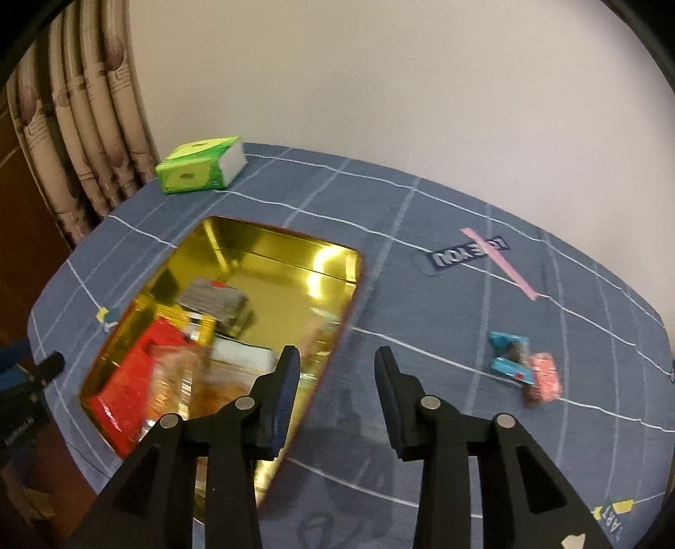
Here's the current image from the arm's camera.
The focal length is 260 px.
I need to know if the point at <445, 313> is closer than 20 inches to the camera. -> yes
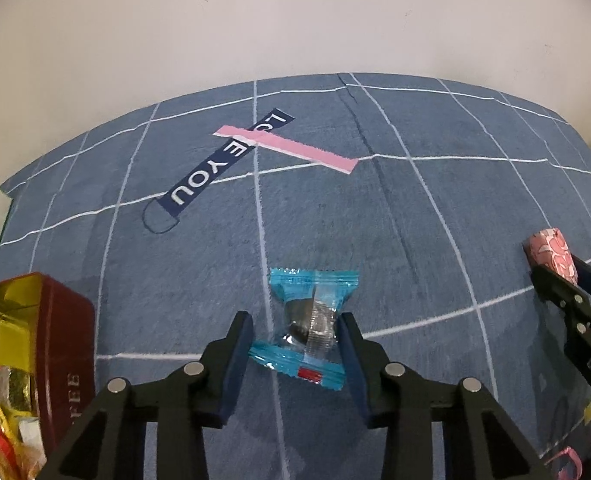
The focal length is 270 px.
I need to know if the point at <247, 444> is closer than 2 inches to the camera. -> no
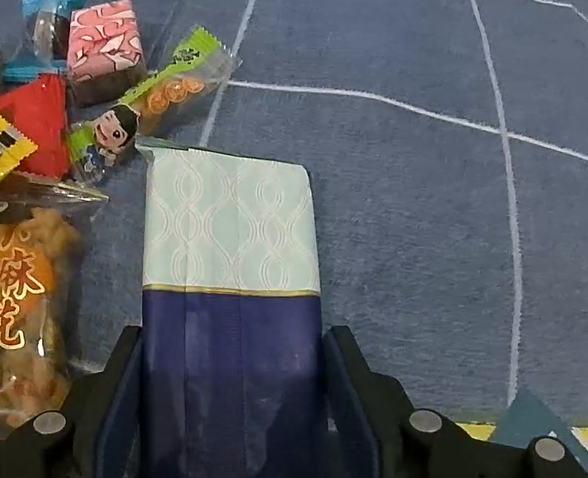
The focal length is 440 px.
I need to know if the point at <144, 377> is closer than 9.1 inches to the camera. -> yes
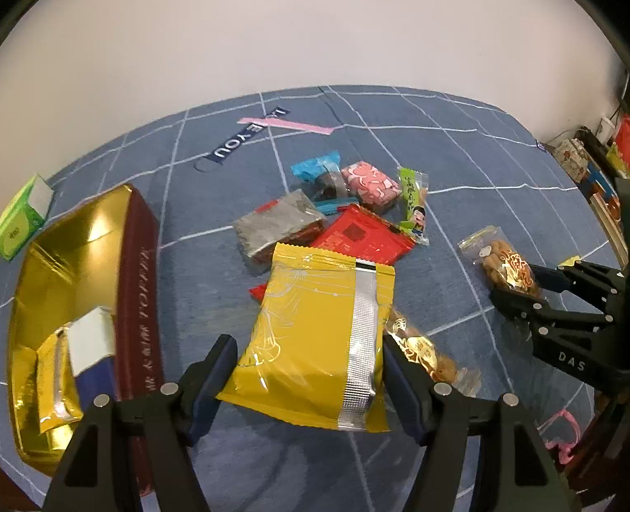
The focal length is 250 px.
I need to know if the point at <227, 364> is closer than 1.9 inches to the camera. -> no
